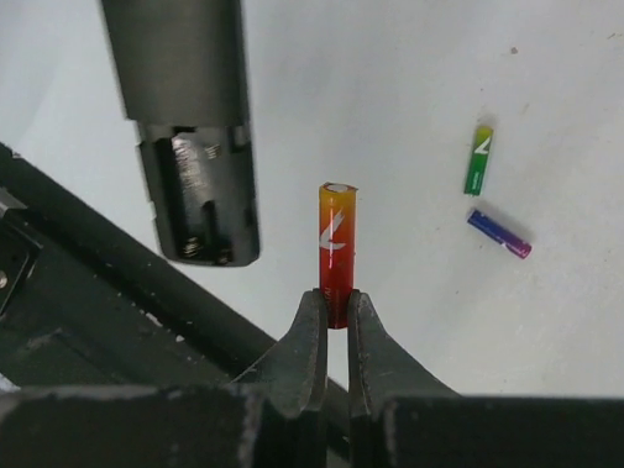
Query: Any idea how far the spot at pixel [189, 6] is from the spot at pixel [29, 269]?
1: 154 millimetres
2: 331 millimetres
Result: 2: 331 millimetres
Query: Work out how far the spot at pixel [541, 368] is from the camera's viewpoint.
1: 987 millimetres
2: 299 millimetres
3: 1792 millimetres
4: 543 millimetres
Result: 2: 299 millimetres
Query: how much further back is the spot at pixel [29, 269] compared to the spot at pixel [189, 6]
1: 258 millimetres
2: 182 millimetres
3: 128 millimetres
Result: 1: 258 millimetres
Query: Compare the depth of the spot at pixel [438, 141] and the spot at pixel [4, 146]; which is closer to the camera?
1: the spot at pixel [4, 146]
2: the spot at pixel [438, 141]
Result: 2: the spot at pixel [438, 141]
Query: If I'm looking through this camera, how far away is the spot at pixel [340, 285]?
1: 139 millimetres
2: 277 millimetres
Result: 1: 139 millimetres
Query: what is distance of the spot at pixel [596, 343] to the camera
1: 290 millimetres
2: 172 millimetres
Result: 1: 290 millimetres
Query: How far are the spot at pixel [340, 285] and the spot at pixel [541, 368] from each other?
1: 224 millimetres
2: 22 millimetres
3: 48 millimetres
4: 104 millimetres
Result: 1: 224 millimetres
